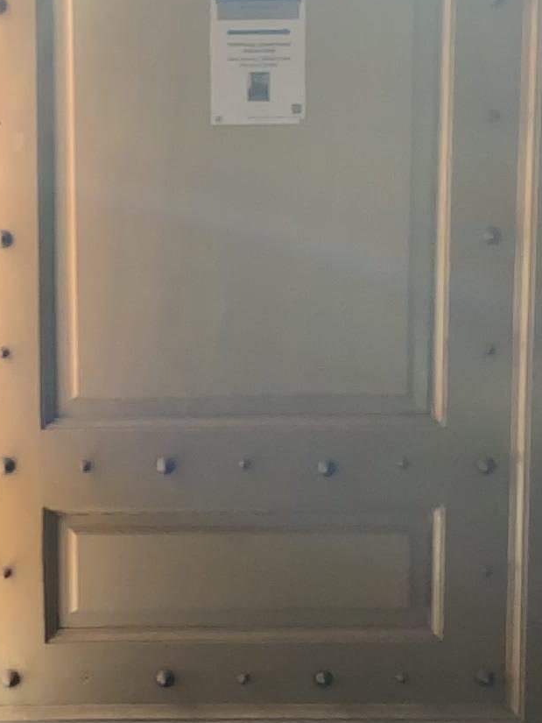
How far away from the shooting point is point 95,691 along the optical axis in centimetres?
333

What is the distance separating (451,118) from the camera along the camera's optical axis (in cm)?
314

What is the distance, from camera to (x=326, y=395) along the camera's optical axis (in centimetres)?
325

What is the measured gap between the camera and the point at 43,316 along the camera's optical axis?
3.17 m

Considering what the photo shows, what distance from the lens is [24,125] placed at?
121 inches

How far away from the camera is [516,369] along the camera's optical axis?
10.6ft

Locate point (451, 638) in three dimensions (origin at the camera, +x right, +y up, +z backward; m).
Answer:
(0.41, -0.63, -3.38)

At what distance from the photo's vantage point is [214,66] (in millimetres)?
3080

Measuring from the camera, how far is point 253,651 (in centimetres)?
335

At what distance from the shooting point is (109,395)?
10.6ft
